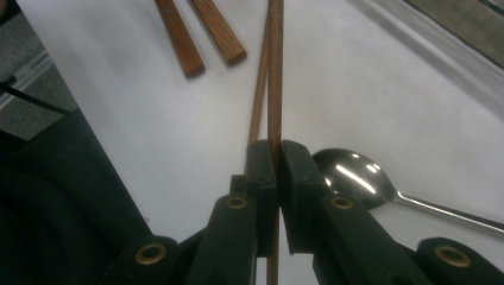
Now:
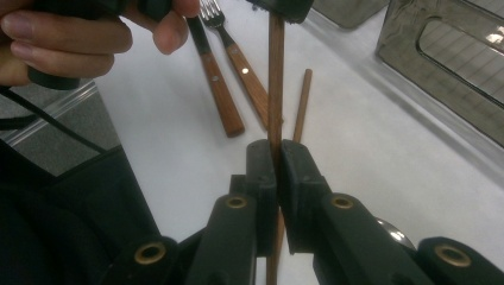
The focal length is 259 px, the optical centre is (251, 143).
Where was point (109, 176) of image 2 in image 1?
[74, 134]
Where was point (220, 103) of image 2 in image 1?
[175, 40]
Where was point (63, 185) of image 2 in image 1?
[28, 149]
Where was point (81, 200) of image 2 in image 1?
[48, 162]
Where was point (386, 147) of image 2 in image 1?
[362, 73]
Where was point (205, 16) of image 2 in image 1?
out of view
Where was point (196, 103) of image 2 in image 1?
[150, 43]
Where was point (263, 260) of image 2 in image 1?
hidden
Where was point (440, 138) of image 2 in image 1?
[422, 57]
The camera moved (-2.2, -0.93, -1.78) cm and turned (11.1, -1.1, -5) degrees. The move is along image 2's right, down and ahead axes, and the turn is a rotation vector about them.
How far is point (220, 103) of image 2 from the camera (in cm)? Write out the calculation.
Match in image 1: (175, 40)
Lens distortion: small
With the camera's turn undone = (175, 40) rotated by (-11.1, 1.1, 5) degrees = (191, 89)
Shift in x = 191 − 220 = -29 px
Pixels from centre = 191 − 251 = -60 px
Depth = (focal length × move right − pixels from centre × move ahead) / shift = (259 × (-2.2) − (-60) × (-1.78)) / (-29) = (-569.8 − 106.8) / (-29) = -676.6 / (-29) = 23.3 cm
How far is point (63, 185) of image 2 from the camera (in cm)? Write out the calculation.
Match in image 1: (28, 149)
Lens distortion: small
With the camera's turn undone = (28, 149) rotated by (-11.1, 1.1, 5) degrees = (31, 180)
Shift in x = 31 − 63 = -32 px
Pixels from centre = 31 − 251 = -220 px
Depth = (focal length × move right − pixels from centre × move ahead) / shift = (259 × (-2.2) − (-220) × (-1.78)) / (-32) = (-569.8 − 391.6) / (-32) = -961.4 / (-32) = 30.0 cm
